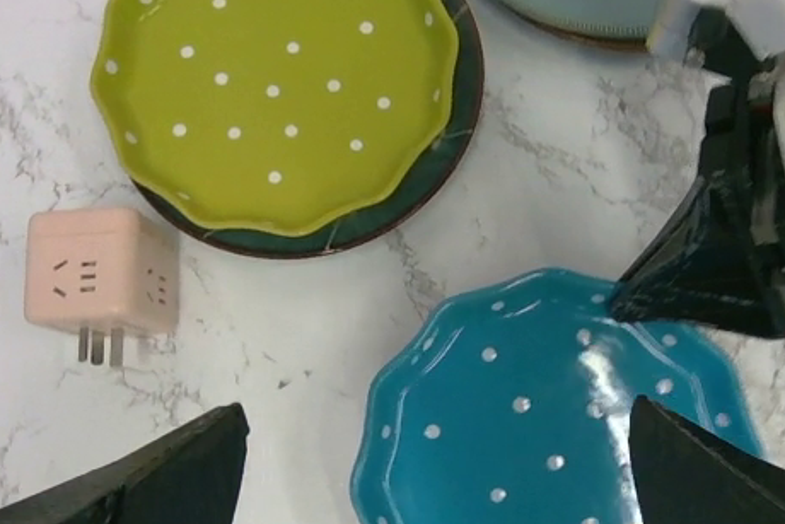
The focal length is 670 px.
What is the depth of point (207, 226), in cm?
34.6
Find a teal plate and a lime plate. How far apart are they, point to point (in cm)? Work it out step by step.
Teal plate: at (494, 497), depth ≈ 33.4 cm
Lime plate: at (273, 65), depth ≈ 37.5 cm
Gap across the image ≈ 26.2 cm
Depth gap = 37.5 - 33.4 = 4.1 cm
Straight-line distance = √(gap across the image² + depth gap²) = √(26.2² + 4.1²) = 26.5 cm
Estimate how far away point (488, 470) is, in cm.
33.5
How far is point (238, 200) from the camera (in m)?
0.36
